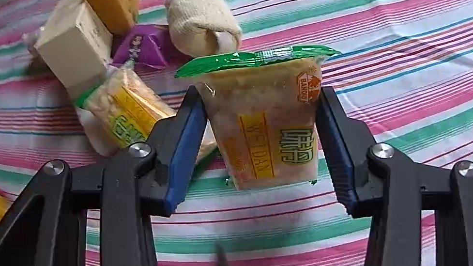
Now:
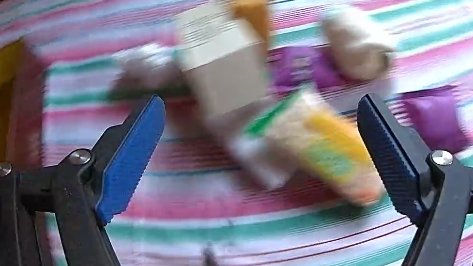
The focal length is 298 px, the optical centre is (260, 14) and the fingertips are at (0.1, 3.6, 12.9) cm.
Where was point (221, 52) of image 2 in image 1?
[56, 33]
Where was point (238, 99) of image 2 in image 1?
[80, 74]
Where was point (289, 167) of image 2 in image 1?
[107, 137]
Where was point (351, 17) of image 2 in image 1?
out of view
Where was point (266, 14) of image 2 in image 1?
out of view
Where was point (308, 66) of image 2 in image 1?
[139, 45]
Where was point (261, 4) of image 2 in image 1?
out of view
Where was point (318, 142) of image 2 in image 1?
[122, 116]
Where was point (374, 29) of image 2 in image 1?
[213, 6]
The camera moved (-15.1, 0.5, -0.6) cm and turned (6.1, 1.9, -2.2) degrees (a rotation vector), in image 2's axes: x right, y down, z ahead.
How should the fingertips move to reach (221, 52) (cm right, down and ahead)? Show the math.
In image 1: (56, 33)
Lens distortion: too large to triangulate
Depth by eye ≈ 20.3 cm
Right of the camera = (x − centre x) × depth / focal length = (221 − 260) × 20.3 / 298 = -2.7 cm
Down from the camera = (y − centre y) × depth / focal length = (52 − 14) × 20.3 / 298 = 2.6 cm
Offset = (right, down, depth) − fingertips = (-2.7, 2.6, 20.3) − (0.1, 3.6, 12.9) = (-2.8, -1.0, 7.4) cm
If I closed now, would that point be between the fingertips? no
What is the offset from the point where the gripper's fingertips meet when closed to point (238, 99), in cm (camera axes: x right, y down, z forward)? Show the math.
In image 1: (80, 74)
Lens distortion: too large to triangulate
Depth by eye ≈ 22.0 cm
Right of the camera ≈ -1.6 cm
Down from the camera ≈ 6.5 cm
Offset = (right, down, depth) − fingertips = (-1.6, 6.5, 22.0) − (0.1, 3.6, 12.9) = (-1.7, 2.9, 9.1) cm
If I closed now, would that point be between the fingertips? no
